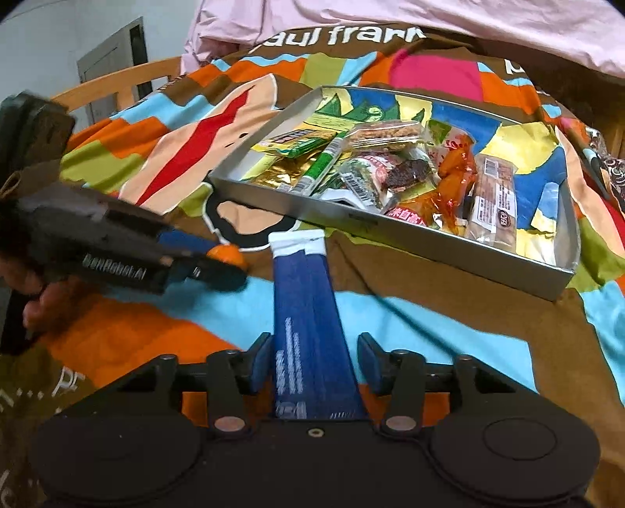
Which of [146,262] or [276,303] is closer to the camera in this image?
[146,262]

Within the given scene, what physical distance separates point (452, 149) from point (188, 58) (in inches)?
31.81

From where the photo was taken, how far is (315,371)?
118 millimetres

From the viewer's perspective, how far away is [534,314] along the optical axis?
0.151 metres

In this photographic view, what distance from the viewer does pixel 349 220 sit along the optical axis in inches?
8.79

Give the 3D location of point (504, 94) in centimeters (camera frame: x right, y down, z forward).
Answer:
(27.9, -26.0, 30.7)

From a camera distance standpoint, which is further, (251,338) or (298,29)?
(298,29)

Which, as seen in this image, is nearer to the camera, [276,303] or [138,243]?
[138,243]

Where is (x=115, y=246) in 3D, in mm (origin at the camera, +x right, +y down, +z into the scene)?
(-90, -10, 109)

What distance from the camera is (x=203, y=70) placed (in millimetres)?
438

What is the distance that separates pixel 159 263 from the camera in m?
0.125

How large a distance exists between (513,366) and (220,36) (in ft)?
2.891

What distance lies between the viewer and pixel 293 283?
171mm

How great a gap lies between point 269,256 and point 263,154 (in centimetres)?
18.4

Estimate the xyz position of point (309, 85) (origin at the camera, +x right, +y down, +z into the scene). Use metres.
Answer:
(-0.009, -0.297, 0.405)

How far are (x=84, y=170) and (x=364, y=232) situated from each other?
1.231 feet

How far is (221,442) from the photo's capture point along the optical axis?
0.050 metres

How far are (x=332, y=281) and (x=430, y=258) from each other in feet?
0.245

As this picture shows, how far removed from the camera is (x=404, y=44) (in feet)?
1.204

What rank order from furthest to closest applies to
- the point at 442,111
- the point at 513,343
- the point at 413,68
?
the point at 413,68, the point at 442,111, the point at 513,343

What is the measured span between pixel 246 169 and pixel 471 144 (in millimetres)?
247

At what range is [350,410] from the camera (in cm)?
10.2

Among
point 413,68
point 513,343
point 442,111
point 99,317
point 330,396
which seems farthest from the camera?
point 413,68
